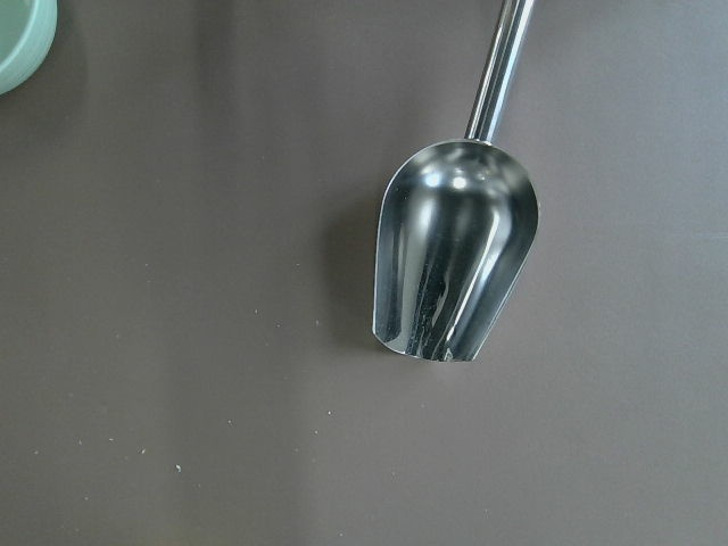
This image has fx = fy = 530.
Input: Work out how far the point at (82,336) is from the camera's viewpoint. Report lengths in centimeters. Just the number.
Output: 37.0
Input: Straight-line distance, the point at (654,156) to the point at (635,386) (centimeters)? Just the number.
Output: 16.0
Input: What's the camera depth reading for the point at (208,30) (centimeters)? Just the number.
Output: 36.3
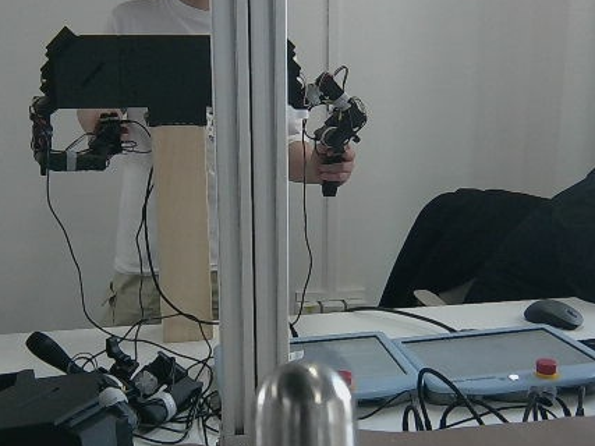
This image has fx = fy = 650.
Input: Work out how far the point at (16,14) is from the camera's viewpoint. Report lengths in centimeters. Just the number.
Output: 226.5
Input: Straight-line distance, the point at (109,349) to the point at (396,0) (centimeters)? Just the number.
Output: 201.8
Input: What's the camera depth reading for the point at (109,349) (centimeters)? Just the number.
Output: 91.8
